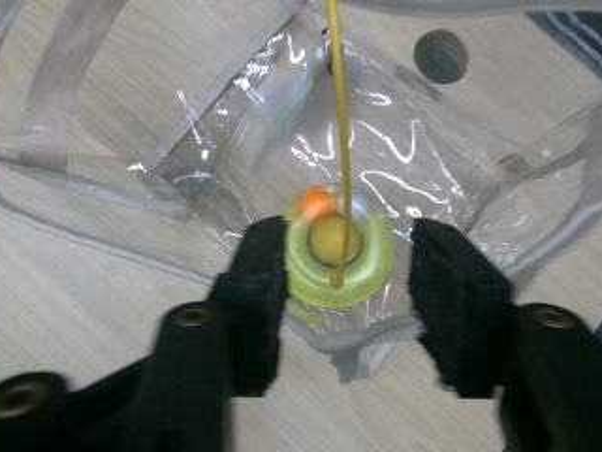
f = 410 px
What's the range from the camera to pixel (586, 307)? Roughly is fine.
The camera is 13 inches from pixel (586, 307).
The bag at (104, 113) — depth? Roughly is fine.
Its depth is about 14 inches.
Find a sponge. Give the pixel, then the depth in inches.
This photo doesn't show any sponge.
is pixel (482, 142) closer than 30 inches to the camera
yes
